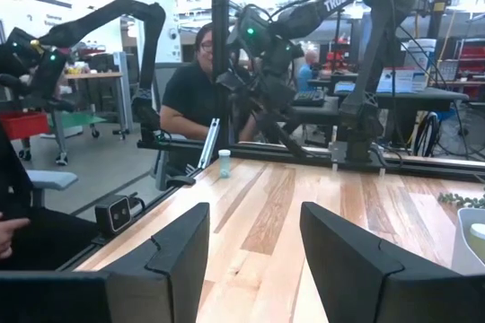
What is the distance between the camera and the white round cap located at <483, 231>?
319 mm
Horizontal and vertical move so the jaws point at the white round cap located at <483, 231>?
271 mm right, 128 mm down
